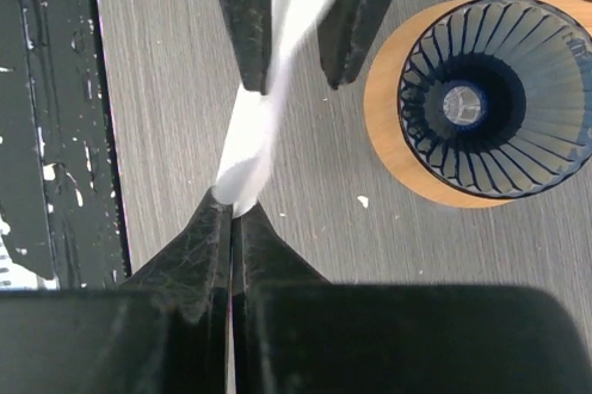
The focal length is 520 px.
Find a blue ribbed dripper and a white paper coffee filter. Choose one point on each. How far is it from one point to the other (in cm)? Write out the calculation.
Blue ribbed dripper: pixel (507, 98), depth ≈ 29.2 cm
White paper coffee filter: pixel (250, 140), depth ≈ 12.7 cm
Offset across the image ≈ 15.0 cm
Depth offset = 29.2 - 12.7 = 16.5 cm
Distance = sqrt(offset across the image^2 + depth offset^2) = sqrt(15.0^2 + 16.5^2) = 22.3 cm
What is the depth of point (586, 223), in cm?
37.3
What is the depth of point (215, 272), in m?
0.087
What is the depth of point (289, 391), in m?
0.031
